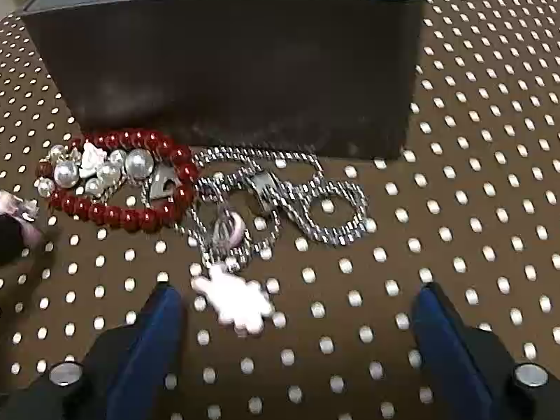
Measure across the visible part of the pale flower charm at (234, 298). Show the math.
Real span ≈ 1.6 cm
Endpoints: (217, 313), (256, 282)
Span in the image = √((256 − 217)² + (313 − 282)²) = 50 px
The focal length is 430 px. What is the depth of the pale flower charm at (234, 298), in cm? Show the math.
Distance from the camera = focal length × real span / span in the image = 430 × 1.6 / 50 = 13.8 cm
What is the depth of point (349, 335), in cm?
12.1
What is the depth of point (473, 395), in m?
0.073
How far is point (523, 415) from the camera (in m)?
0.064
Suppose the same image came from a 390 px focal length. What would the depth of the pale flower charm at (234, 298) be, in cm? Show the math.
Distance from the camera = focal length × real span / span in the image = 390 × 1.6 / 50 = 12.5 cm
